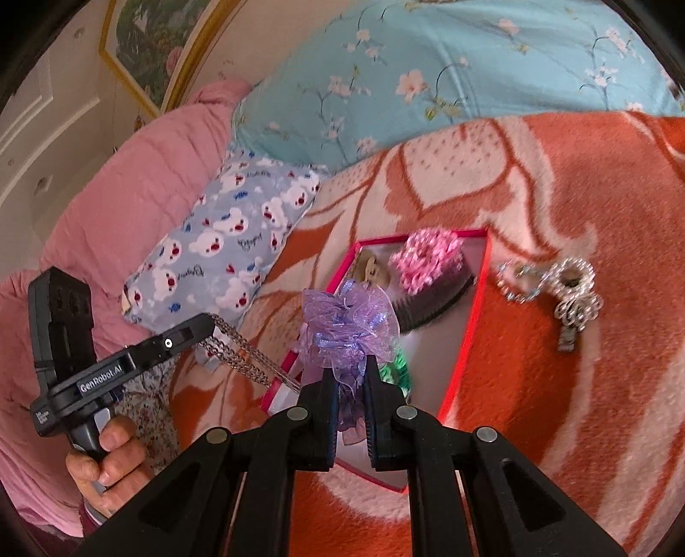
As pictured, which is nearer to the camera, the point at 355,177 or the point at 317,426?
the point at 317,426

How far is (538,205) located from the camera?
0.274 meters

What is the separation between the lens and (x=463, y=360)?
8.43 inches

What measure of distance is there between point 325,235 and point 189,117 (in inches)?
23.97

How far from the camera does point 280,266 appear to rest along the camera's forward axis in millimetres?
585

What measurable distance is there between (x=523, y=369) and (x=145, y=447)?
2.988 ft

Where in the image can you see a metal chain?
(243, 366)

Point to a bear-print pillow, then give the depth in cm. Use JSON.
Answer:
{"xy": [231, 240], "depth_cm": 51.0}

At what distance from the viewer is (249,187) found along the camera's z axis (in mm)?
548

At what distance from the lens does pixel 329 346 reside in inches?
4.43

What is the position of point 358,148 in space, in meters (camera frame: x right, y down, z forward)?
(0.026, -0.326, 0.530)

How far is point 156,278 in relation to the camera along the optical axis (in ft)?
1.486

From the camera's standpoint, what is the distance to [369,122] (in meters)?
0.464

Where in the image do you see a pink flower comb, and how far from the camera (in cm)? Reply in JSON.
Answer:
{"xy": [424, 257], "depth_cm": 30.4}

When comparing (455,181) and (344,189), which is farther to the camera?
(344,189)

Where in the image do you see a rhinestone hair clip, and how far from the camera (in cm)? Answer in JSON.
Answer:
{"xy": [561, 287], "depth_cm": 20.1}

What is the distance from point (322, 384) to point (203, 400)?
18.33 inches

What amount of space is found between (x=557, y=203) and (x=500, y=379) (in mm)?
246

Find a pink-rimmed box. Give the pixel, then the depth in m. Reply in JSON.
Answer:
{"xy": [465, 339], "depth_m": 0.212}

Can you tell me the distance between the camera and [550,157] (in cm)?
26.8

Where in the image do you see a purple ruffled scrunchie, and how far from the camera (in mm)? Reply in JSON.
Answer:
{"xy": [347, 325], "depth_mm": 116}

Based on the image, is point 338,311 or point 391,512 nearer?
point 338,311

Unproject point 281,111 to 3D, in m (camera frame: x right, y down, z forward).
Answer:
(-0.161, -0.448, 0.520)
